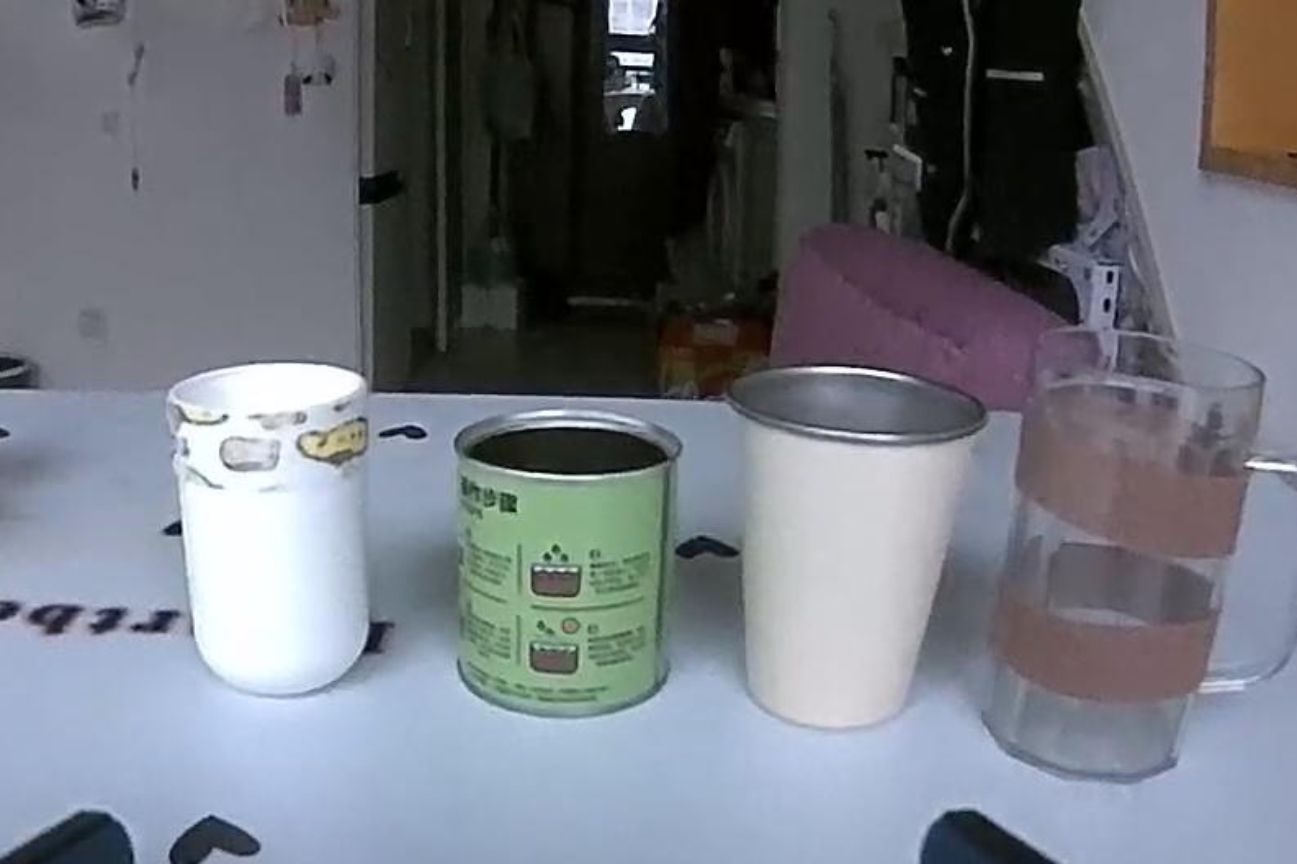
- Sanity check: how long is the cream metal cup seen at column 851, row 544 really (m)? Roughly is fine.
- 0.12 meters.
- What's the grasp width for the cream metal cup seen at column 851, row 544 (m)? Roughly is fine.
- 0.06 meters.
- Could you tell me how far apart the green tin seen at column 565, row 585 and the cream metal cup seen at column 851, row 544 really are (m)? Roughly is fine.
- 0.08 meters.
